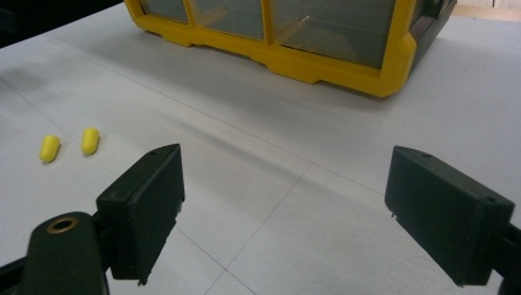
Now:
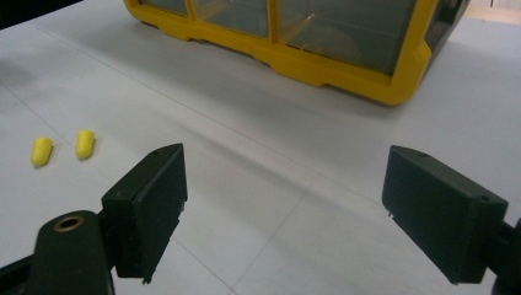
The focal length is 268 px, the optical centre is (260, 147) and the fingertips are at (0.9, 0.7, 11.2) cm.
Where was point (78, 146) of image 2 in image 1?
[83, 143]
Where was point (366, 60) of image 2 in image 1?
[357, 56]
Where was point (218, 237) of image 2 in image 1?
[213, 222]
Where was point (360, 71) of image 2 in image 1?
[351, 67]
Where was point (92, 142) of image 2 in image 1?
[96, 140]
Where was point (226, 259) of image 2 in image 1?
[221, 242]
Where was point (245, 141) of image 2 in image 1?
[241, 135]
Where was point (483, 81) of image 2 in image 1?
[473, 73]
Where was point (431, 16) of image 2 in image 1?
[414, 9]
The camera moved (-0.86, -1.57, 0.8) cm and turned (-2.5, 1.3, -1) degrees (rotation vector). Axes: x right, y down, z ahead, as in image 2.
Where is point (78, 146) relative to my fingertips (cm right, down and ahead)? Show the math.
Same point in image 1: (83, 143)
Lens distortion: small
Corrected for the turn = (83, 143) rotated by (2.5, -1.3, 1) degrees = (74, 128)
Shift in y = 128 − 146 = -18 px
Pixels from centre = 128 − 147 = -19 px
Depth = (focal length × move down − pixels from centre × move ahead) ÷ shift = (268 × (-1.57) − (-19) × 0.8) ÷ (-18) = (-420.76 − (-15.2)) ÷ (-18) = -405.56 ÷ (-18) = 22.5 cm
Right of the camera ≈ -15.4 cm
Down from the camera ≈ 0.0 cm
From the fingertips = (right, down, depth) − fingertips = (-15.4, 0.0, 22.5) − (0.9, 0.7, 11.2) = (-16.3, -0.7, 11.3) cm
Would closing now pinch that exact spot? no
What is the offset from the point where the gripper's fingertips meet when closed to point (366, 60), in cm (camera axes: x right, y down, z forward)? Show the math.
Same point in image 1: (357, 56)
Lens distortion: small
Corrected for the turn = (357, 56) rotated by (2.5, -1.3, 1) degrees = (353, 45)
Shift in y = 45 − 60 = -15 px
Pixels from centre = 45 − 147 = -102 px
Depth = (focal length × move down − pixels from centre × move ahead) ÷ shift = (268 × (-1.57) − (-102) × 0.8) ÷ (-15) = (-420.76 − (-81.6)) ÷ (-15) = -339.16 ÷ (-15) = 22.6 cm
Right of the camera ≈ 9.1 cm
Down from the camera ≈ -7.3 cm
From the fingertips = (right, down, depth) − fingertips = (9.1, -7.3, 22.6) − (0.9, 0.7, 11.2) = (8.2, -8.0, 11.4) cm
Would closing now pinch that exact spot? no
